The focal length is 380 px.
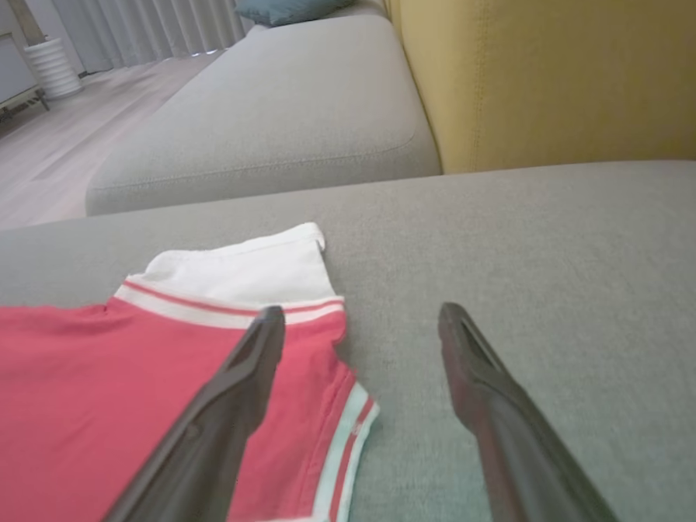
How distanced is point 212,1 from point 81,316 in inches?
147.47

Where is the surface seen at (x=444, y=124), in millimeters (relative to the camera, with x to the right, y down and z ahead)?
(135, -189, 542)

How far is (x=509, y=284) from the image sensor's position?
235 mm

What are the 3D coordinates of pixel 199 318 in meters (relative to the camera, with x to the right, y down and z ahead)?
(-0.090, 0.035, 0.230)

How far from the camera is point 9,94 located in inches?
94.08

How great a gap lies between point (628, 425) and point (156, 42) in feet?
13.70

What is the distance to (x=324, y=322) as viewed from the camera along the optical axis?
20.8cm

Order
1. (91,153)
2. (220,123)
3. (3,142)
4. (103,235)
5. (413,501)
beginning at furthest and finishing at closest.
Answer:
(3,142)
(91,153)
(220,123)
(103,235)
(413,501)

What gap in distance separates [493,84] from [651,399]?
36.5cm

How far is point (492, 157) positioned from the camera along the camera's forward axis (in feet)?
1.56

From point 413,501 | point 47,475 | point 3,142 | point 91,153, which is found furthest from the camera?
point 3,142

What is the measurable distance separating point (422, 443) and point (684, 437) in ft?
0.37

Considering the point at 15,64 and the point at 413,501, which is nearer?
the point at 413,501

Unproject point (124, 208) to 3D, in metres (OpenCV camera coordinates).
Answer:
(-0.336, -0.078, 0.582)

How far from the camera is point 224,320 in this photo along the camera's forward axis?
0.741 feet

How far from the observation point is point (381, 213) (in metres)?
0.32

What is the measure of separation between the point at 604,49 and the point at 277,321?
0.46m

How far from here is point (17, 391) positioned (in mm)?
221

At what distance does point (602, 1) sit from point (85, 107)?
3030 mm

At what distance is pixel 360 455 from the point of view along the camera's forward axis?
0.545ft

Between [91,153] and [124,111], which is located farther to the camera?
[124,111]

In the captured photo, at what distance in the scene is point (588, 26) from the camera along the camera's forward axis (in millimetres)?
374
